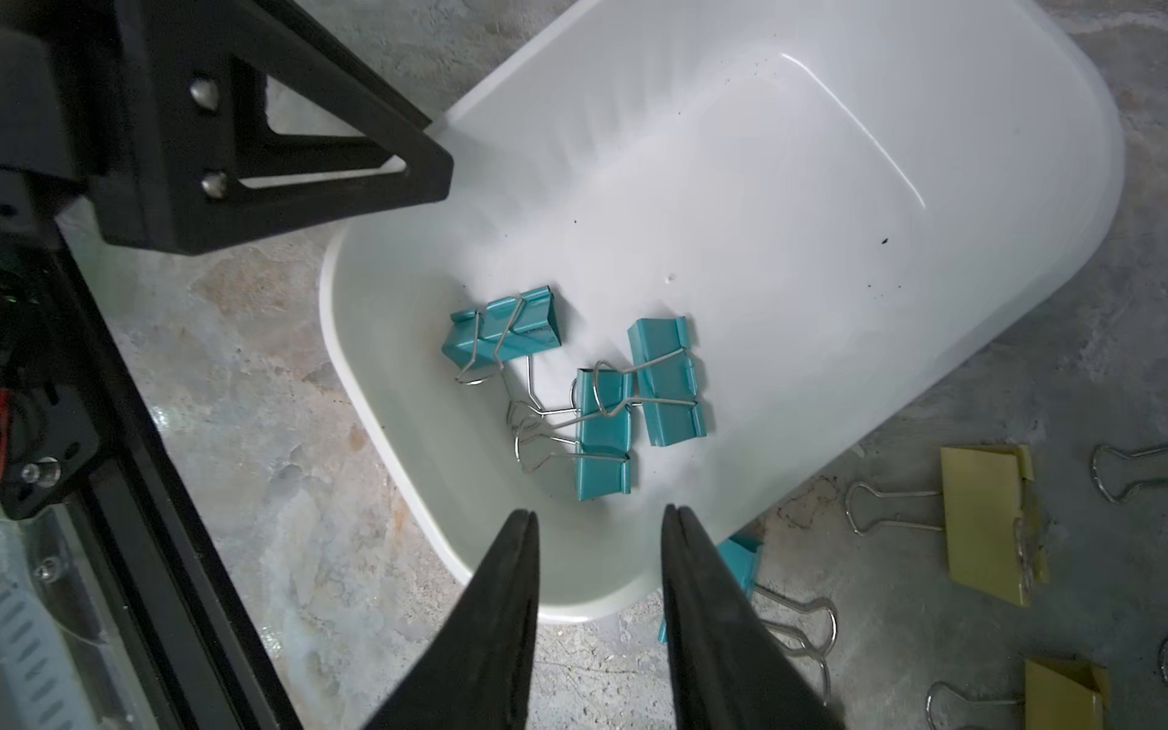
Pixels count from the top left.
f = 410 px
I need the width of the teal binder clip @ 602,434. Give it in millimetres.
Maybe 24 millimetres.
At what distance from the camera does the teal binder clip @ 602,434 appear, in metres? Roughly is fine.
Roughly 0.18 metres.
